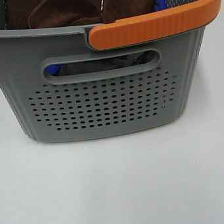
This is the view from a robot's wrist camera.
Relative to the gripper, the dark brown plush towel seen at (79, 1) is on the left.
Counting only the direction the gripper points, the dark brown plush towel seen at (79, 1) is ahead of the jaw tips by 39.9 centimetres.
